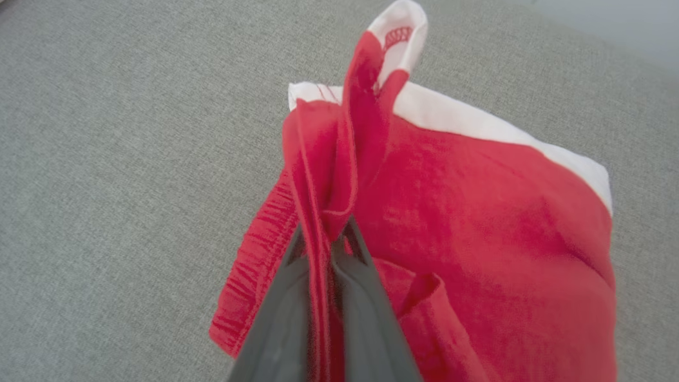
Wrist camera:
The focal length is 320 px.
Range to pixel (492, 78)? -> 7.3 in
If I'm looking through this camera, how far away is pixel (12, 40)? -> 8.5 in
Camera-to-pixel (524, 105) range? -> 7.0 in
Of the two, pixel (326, 26) and pixel (638, 310), which one is farther back? -> pixel (326, 26)
